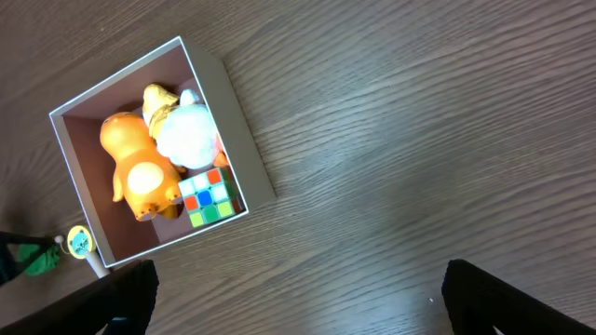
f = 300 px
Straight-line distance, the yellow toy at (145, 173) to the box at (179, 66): 5.3 inches.
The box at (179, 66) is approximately 8.4 inches in width.
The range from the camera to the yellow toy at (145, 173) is 14.0 inches.
